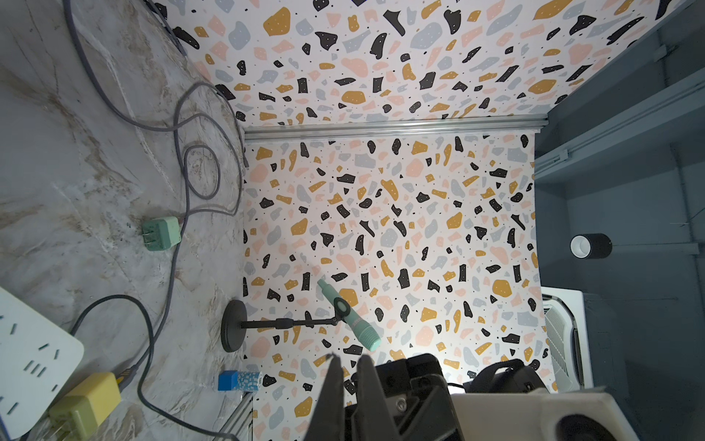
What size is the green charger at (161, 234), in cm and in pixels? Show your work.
Physical span ≈ 4.5 cm
Opposite edges: (159, 218), (163, 250)
Span in the image = √((163 − 159)² + (250 − 218)²) = 32 px
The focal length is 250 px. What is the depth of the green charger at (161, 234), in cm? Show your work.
Distance = focal length × physical span / span in the image = 250 × 4.5 / 32 = 35.2 cm
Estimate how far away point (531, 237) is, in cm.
83.1
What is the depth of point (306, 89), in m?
0.613
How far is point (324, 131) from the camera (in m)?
0.774
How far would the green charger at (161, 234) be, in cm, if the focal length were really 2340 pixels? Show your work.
Distance = focal length × physical span / span in the image = 2340 × 4.5 / 32 = 329.1 cm
